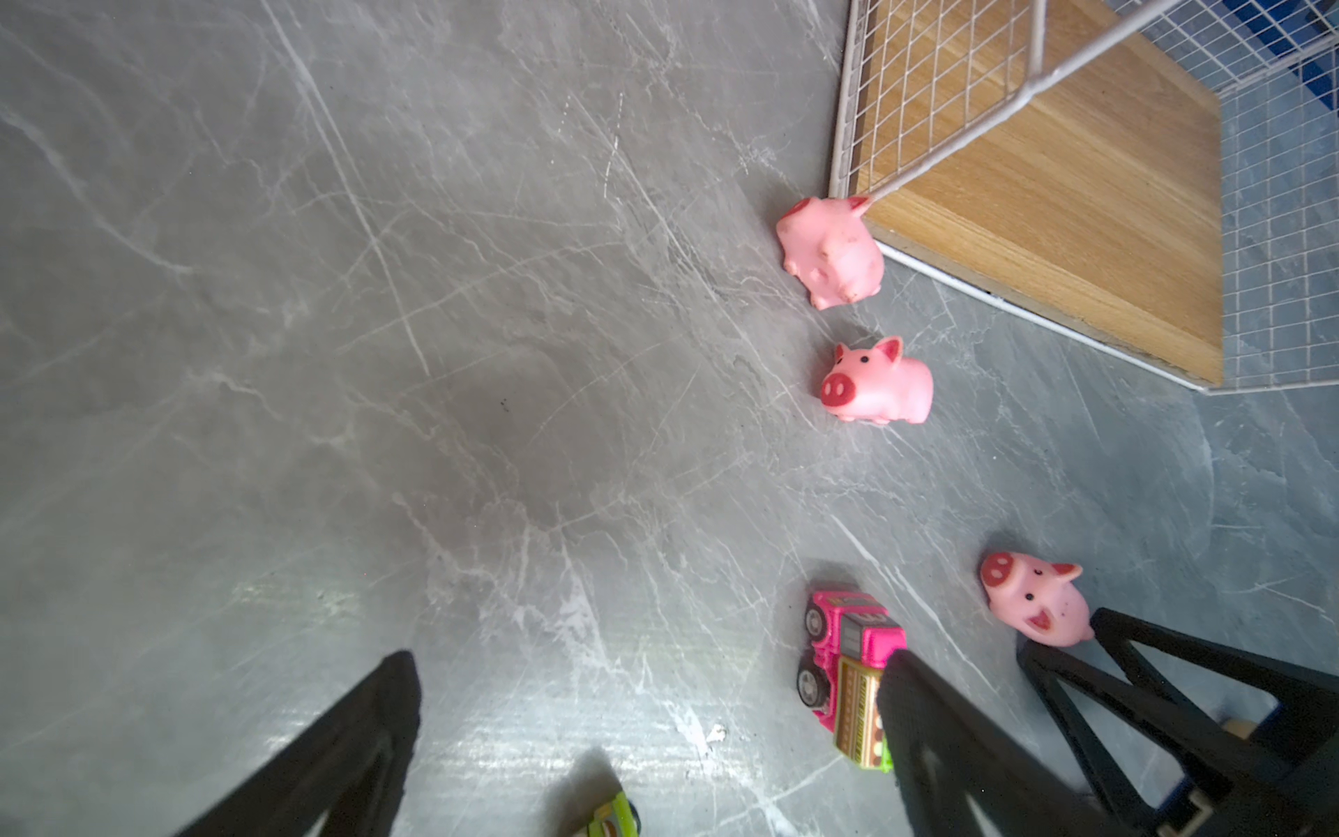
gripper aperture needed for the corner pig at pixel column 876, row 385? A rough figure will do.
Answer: The breadth of the corner pig at pixel column 876, row 385 is about 28 millimeters.
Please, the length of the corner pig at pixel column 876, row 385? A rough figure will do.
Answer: Lengthwise, the corner pig at pixel column 876, row 385 comes in at around 43 millimeters.
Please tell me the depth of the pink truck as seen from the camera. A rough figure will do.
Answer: The pink truck appears at a camera distance of 171 millimeters.
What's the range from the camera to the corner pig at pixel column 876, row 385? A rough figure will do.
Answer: Relative to the camera, the corner pig at pixel column 876, row 385 sits at a depth of 177 millimeters.
